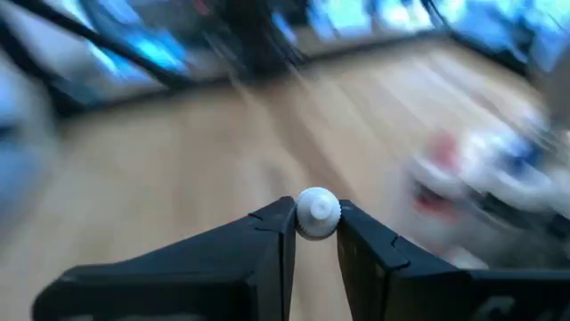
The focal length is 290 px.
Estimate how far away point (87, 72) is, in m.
0.51
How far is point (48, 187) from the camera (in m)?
0.39
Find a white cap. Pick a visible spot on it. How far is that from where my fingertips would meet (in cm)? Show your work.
Where the fingertips would meet: pixel (318, 210), depth ≈ 10.9 cm
White cap: pixel (317, 214), depth ≈ 9.1 cm
Ahead = object depth − fingertip depth = 9.1 − 10.9 = -1.8 cm
Right of the fingertips ≈ -0.2 cm
Down from the fingertips ≈ -0.2 cm
Distance = √(ahead² + right² + down²) = √((-1.8)² + (-0.2)² + (-0.2)²) = 1.8 cm
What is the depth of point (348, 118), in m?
0.42
